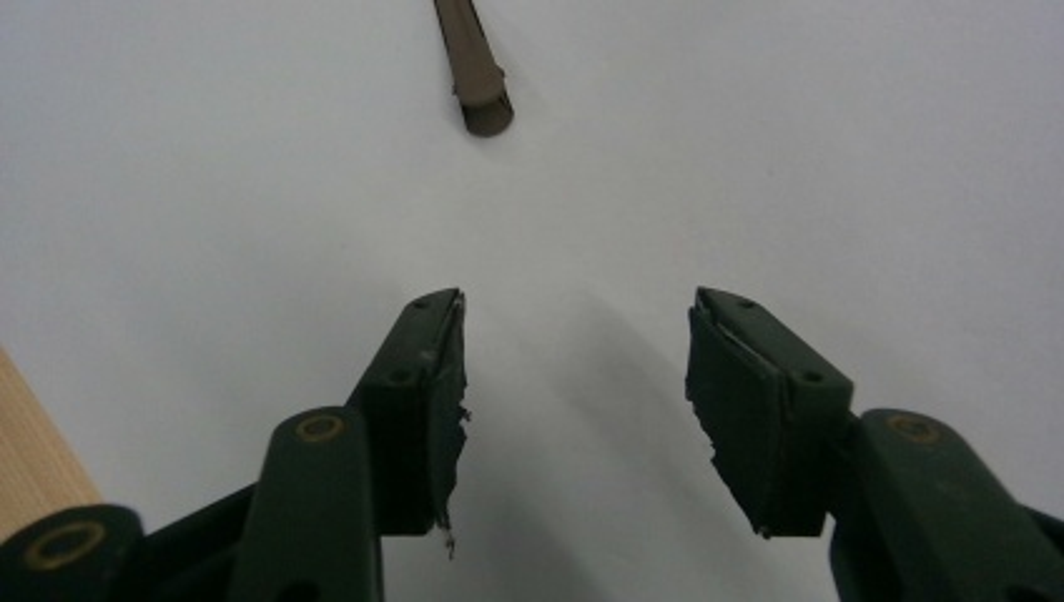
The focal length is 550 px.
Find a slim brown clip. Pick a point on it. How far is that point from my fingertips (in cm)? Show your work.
Where the fingertips would meet: pixel (574, 332), depth ≈ 11.2 cm
Slim brown clip: pixel (478, 73), depth ≈ 14.4 cm
Ahead = object depth - fingertip depth = 14.4 - 11.2 = 3.2 cm
Right of the fingertips ≈ -2.3 cm
Down from the fingertips ≈ -6.6 cm
Total distance = √(ahead² + right² + down²) = √(3.2² + (-2.3)² + (-6.6)²) = 7.7 cm
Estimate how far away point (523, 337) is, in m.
0.143
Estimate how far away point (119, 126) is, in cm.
16.1
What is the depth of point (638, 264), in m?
0.143
